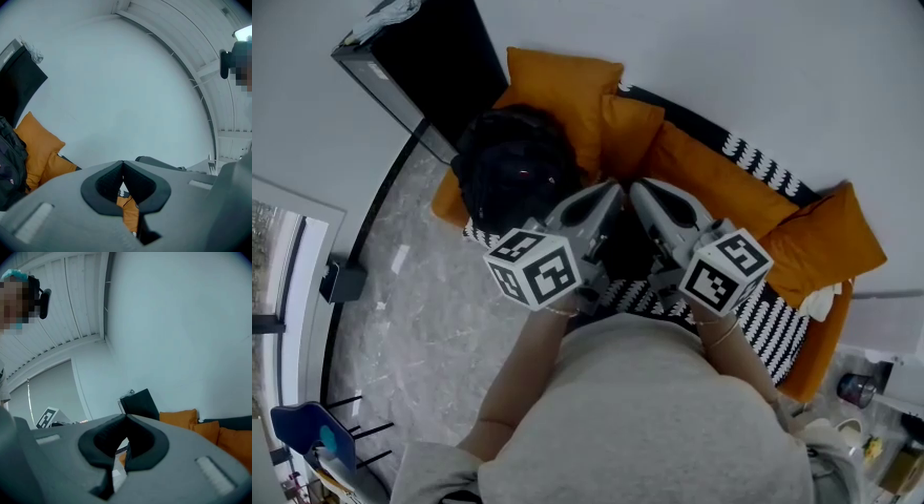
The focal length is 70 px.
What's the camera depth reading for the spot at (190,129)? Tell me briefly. Close to 106.9 cm.
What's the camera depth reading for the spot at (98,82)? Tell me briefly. Close to 58.5 cm.
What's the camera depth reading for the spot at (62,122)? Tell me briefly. Close to 48.4 cm.
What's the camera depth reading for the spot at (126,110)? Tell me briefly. Close to 67.6 cm.
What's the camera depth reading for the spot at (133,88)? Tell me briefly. Close to 70.2 cm.
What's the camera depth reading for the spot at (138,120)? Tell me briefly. Close to 71.6 cm.
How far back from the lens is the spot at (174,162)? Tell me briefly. It's roughly 91.4 cm from the lens.
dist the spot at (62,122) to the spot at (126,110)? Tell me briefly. They're about 55.8 cm apart.
